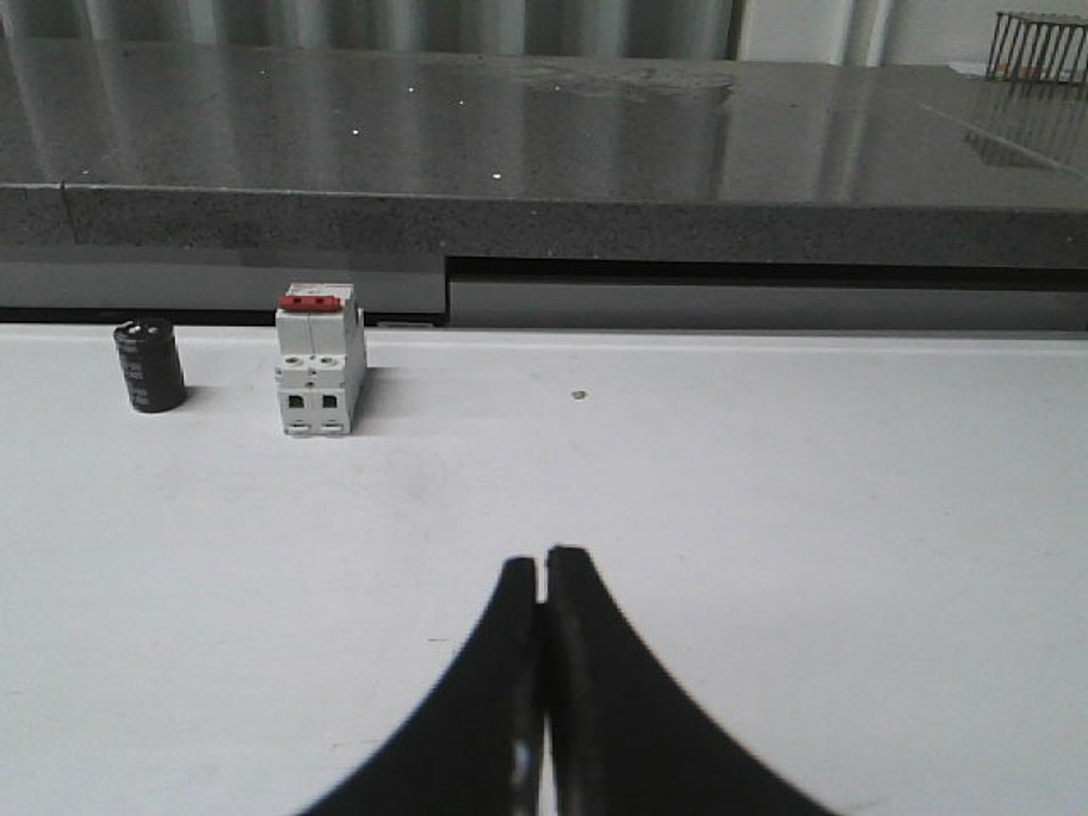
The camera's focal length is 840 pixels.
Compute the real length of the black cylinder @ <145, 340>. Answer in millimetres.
Around 51 millimetres.

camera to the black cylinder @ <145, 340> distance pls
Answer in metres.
Around 0.454 metres.

